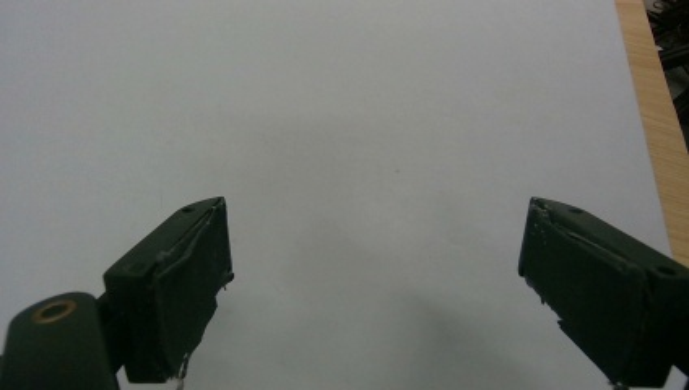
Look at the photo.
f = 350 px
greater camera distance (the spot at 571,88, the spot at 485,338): The spot at 571,88
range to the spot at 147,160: 15.5 cm
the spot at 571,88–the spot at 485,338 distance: 15.2 cm
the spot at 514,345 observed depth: 12.6 cm
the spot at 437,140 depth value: 17.1 cm
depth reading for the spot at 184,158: 15.6 cm
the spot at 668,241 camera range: 15.1 cm
